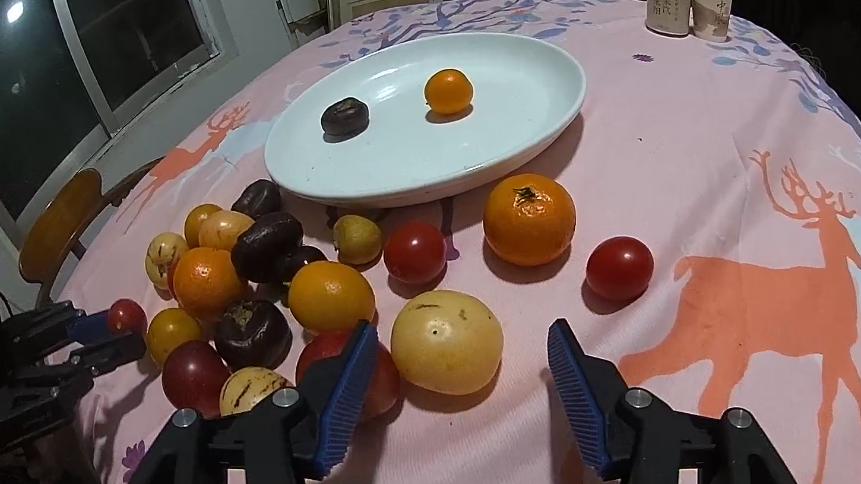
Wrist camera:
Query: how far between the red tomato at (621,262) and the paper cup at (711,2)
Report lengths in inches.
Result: Roughly 18.5 in.
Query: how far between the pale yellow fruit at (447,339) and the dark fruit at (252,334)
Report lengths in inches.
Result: Roughly 3.9 in.
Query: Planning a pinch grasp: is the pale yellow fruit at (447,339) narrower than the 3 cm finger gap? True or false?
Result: False.
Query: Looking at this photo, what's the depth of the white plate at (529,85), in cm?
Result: Roughly 29.4 cm.
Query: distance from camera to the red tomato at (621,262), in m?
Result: Roughly 0.144 m.
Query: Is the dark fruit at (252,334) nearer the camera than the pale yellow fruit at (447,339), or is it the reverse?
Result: The pale yellow fruit.
